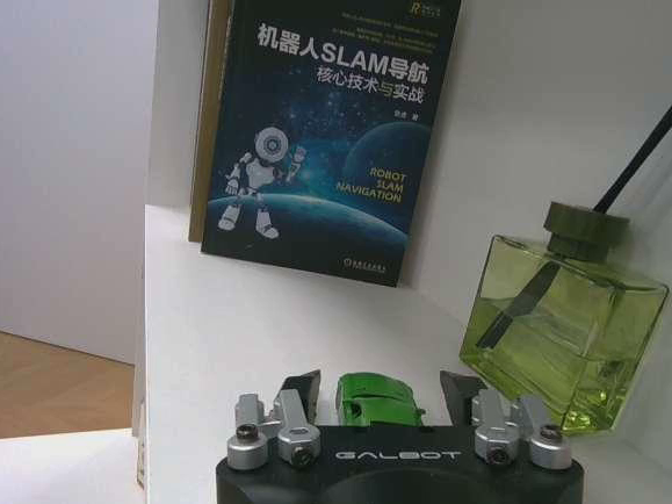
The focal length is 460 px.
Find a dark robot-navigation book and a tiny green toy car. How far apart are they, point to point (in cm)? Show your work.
Dark robot-navigation book: at (325, 139), depth ≈ 40.0 cm
Tiny green toy car: at (377, 402), depth ≈ 19.3 cm
Offset in the image plane ≈ 18.1 cm
Depth offset = 40.0 − 19.3 = 20.7 cm
Total distance = √(offset in the image plane² + depth offset²) = √(18.1² + 20.7²) = 27.5 cm
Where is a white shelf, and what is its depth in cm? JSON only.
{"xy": [244, 337], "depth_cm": 27.6}
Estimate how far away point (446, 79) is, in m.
0.40
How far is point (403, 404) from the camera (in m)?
0.20
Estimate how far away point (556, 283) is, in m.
0.24
